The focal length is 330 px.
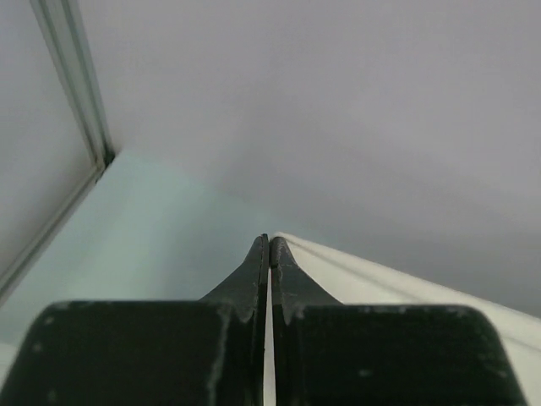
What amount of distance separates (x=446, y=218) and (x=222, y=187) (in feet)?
1.08

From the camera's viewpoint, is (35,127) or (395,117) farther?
(35,127)

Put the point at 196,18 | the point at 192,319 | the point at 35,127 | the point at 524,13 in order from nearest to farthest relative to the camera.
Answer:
the point at 192,319
the point at 524,13
the point at 196,18
the point at 35,127

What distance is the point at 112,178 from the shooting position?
56.3 centimetres

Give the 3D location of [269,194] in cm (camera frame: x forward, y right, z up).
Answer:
(51.0, -0.6, 1.7)

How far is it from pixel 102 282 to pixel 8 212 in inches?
6.04

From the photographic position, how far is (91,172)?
0.57 metres

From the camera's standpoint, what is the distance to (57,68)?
398mm

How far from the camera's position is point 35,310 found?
0.44 meters

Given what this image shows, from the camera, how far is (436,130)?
338 millimetres

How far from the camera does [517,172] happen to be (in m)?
0.35

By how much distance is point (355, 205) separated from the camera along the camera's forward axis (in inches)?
18.40

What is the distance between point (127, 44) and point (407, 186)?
37.0cm

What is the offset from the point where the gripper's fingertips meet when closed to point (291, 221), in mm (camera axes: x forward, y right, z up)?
(397, 31, -8)

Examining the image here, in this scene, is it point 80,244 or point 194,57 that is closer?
point 194,57

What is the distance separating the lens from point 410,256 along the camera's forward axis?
0.53m

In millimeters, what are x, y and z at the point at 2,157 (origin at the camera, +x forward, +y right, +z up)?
(390, -323, 57)

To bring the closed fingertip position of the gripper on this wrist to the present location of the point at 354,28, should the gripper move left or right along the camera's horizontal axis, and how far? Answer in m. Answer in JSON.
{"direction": "right", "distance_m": 0.072}

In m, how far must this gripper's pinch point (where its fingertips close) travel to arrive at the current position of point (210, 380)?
0.12

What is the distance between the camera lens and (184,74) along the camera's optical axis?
1.239ft

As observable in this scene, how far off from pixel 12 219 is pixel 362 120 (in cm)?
48.2

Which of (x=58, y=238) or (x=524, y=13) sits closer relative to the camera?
(x=524, y=13)

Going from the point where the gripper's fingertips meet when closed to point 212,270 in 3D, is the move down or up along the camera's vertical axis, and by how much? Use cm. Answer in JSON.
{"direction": "down", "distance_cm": 8.6}

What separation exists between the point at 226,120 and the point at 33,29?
223mm

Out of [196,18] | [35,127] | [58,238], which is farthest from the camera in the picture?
[58,238]

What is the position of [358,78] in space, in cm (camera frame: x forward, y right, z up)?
(31.9, 8.3, 12.4)

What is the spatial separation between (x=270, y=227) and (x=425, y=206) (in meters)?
0.26
